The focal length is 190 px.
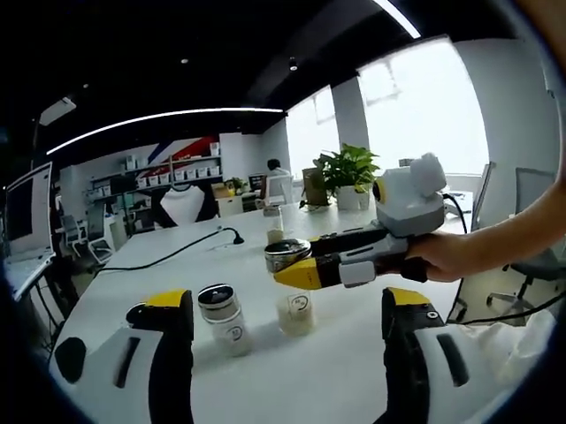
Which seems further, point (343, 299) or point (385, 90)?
point (385, 90)

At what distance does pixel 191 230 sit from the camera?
2.790 feet

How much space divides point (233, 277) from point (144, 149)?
5.551 m

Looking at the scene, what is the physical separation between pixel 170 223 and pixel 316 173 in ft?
3.101

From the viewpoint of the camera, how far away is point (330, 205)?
1.146m

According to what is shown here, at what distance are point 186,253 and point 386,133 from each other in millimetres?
2685

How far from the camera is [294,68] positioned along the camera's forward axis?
207.4cm

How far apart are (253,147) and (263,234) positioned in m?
5.140

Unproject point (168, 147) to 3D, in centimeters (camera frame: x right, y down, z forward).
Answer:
(-339.5, -177.3, 422.8)

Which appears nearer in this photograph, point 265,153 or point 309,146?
point 309,146

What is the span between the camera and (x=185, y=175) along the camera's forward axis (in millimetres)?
4279

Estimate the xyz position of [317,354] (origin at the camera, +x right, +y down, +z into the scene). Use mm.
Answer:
(32, 167, 165)

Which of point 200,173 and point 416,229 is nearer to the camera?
point 416,229

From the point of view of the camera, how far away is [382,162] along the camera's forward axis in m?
2.387

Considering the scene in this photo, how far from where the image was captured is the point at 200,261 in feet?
1.511

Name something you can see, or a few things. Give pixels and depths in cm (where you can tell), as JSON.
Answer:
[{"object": "small jar", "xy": [223, 317], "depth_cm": 15.6}, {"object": "potted plant", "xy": [349, 172], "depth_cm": 89.8}, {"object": "white table", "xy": [336, 371]}]

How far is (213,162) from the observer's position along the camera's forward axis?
471.5 cm

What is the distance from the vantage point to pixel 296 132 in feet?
13.074
